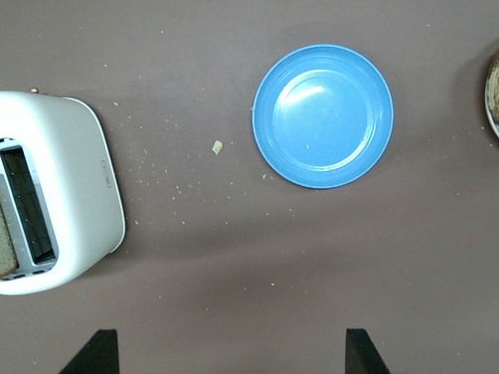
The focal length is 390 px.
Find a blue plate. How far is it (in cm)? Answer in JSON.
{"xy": [324, 107], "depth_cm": 55.2}
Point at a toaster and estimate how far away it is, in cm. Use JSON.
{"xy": [39, 142], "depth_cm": 40.1}
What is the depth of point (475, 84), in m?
0.559
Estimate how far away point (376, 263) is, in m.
0.595
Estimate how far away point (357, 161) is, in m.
0.561
